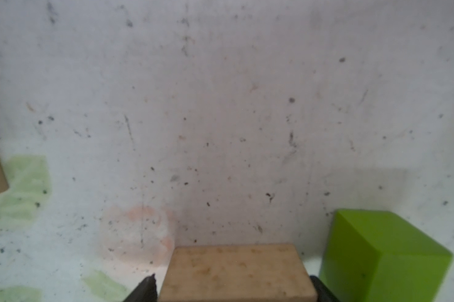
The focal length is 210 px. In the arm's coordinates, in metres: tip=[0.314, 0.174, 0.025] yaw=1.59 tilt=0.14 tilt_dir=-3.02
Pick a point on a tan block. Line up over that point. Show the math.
Tan block: at (239, 294)
Going straight down, the gripper lands at: (227, 289)
Offset right in the picture ≈ 0.005 m
Offset up in the picture ≈ 0.012 m (measured in the arm's xy plane; from this camera angle, the point appears below the landing spot)
Picture right, in the arm's axes = (cos(yaw), sin(yaw)) = (cos(1.59), sin(1.59)) = (-0.019, 1.000)
Picture up, in the arm's axes = (-sin(yaw), cos(yaw)) = (-1.000, -0.019)
Move = offset right * picture right + offset up * picture up = 0.005 * (-0.019, 1.000) + 0.012 * (-1.000, -0.019) = (-0.012, 0.005) m
Goal = tip + move = (0.314, 0.174) + (-0.012, 0.005) = (0.302, 0.179) m
Distance to move = sqrt((-0.012)^2 + 0.005^2) = 0.013 m
Lined up before the move (within 0.02 m)? 0.013 < 0.02, so yes
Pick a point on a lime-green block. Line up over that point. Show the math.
Lime-green block: at (386, 264)
Going straight down, the gripper lands at: (227, 289)
Offset right in the picture ≈ 0.058 m
Offset up in the picture ≈ 0.024 m
Picture right, in the arm's axes = (cos(yaw), sin(yaw)) = (cos(1.59), sin(1.59)) = (-0.019, 1.000)
Picture up, in the arm's axes = (-sin(yaw), cos(yaw)) = (-1.000, -0.019)
Move = offset right * picture right + offset up * picture up = 0.058 * (-0.019, 1.000) + 0.024 * (-1.000, -0.019) = (-0.025, 0.058) m
Goal = tip + move = (0.314, 0.174) + (-0.025, 0.058) = (0.289, 0.232) m
Distance to move = sqrt((-0.025)^2 + 0.058^2) = 0.063 m
Lined up before the move (within 0.02 m)? 0.063 >= 0.02, so no
